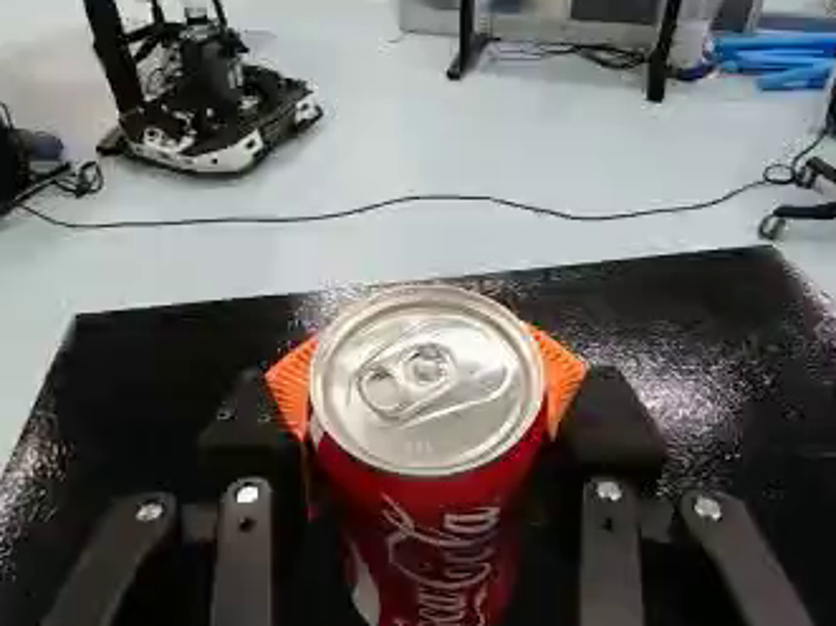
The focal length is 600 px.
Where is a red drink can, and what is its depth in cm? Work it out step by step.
Position in the image: (425, 372)
Edge pixels: (325, 473), (532, 463)
Span in pixels = sqrt((532 - 325)^2 + (473 - 463)^2) = 207 px
Real span ≈ 5.0 cm
Distance from the camera = focal length * real span / span in pixels = 600 * 5.0 / 207 = 14.5 cm
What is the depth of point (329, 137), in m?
2.28
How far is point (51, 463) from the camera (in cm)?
28.3
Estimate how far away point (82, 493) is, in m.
0.27
